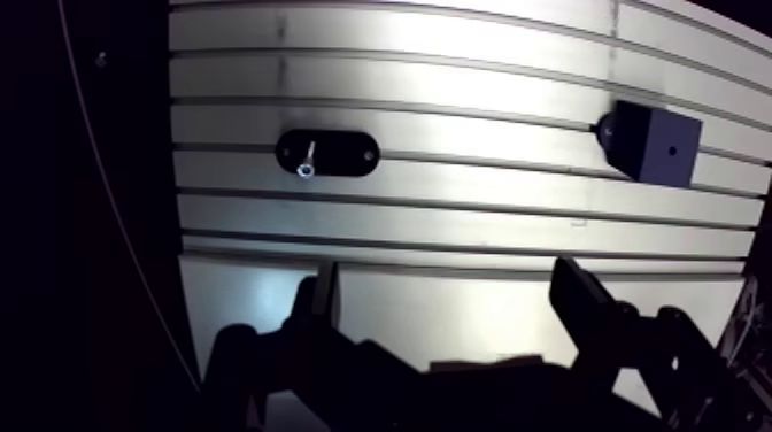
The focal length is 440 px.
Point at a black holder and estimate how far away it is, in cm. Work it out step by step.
Pixel: (344, 153)
Endpoints: (275, 153), (379, 153)
Apparent span = 379 - 275 = 104 px
Actual span: about 10.4 cm
Depth = focal length * actual span / apparent span = 440 * 10.4 / 104 = 44.0 cm
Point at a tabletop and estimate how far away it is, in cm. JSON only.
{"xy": [461, 229], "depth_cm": 47.4}
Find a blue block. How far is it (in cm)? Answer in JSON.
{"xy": [657, 144], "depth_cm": 36.1}
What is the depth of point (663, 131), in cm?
35.6
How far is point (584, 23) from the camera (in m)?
0.385
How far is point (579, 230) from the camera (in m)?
0.473
